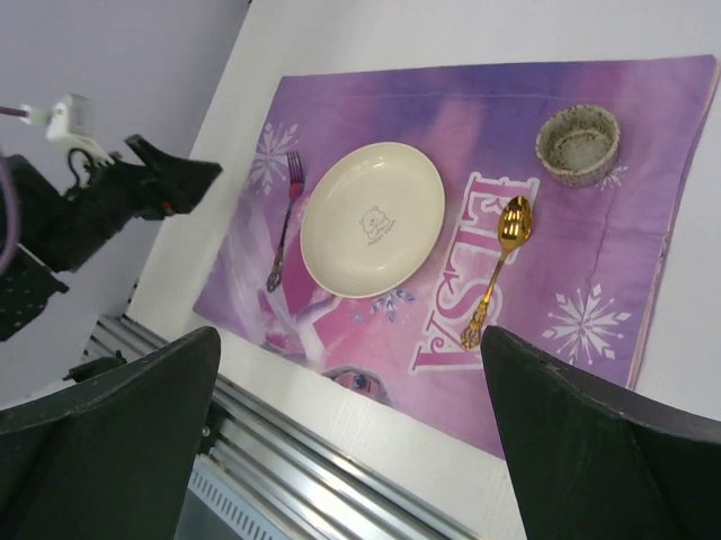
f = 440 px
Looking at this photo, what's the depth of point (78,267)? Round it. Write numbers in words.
forty-seven centimetres
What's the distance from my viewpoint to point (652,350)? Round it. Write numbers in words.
thirty-seven centimetres
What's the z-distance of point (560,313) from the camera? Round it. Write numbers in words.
forty-one centimetres
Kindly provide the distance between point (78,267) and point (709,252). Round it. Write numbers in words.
sixty-one centimetres
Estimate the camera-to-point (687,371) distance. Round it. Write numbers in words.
thirty-five centimetres
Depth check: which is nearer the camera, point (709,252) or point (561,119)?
point (709,252)
